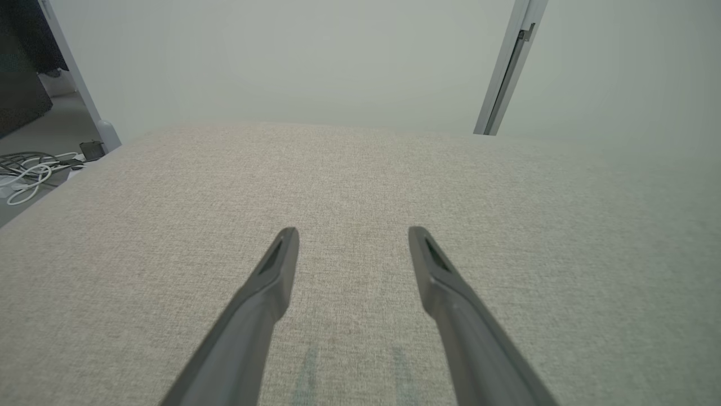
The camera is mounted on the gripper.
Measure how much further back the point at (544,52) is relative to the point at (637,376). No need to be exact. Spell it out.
forty-five centimetres

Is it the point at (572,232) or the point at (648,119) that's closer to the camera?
the point at (572,232)

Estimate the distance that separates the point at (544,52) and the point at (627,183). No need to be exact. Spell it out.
forty-five centimetres

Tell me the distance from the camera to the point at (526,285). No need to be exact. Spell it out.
nineteen centimetres

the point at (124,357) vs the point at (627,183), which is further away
the point at (627,183)

